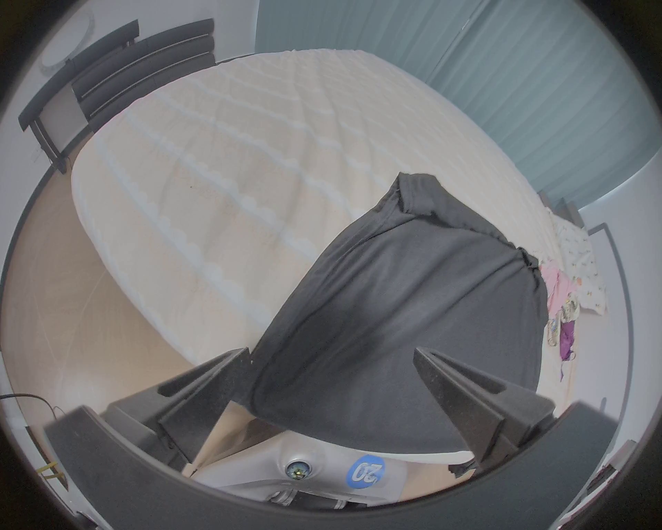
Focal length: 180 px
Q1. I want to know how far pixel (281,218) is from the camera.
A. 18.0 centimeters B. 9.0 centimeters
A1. A

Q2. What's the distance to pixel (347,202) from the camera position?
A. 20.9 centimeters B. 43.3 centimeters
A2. A

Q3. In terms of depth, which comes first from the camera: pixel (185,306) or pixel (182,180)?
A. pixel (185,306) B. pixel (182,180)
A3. A

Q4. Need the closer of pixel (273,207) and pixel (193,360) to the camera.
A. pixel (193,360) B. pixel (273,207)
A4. A

